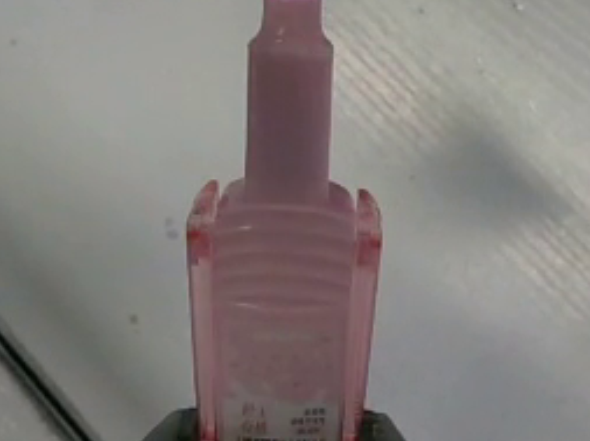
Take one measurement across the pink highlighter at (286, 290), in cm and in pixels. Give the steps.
Real span: about 2.6 cm
Edges: (192, 296), (376, 286)
Span in the image = sqrt((376 - 192)^2 + (296 - 286)^2) = 184 px
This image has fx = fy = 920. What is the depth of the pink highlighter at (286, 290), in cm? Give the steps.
Depth = focal length * real span / span in the image = 920 * 2.6 / 184 = 13.0 cm
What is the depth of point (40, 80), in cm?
40.0
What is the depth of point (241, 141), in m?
0.37
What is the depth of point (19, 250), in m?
0.40
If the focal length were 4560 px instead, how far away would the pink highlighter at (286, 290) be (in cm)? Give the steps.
Depth = focal length * real span / span in the image = 4560 * 2.6 / 184 = 64.4 cm
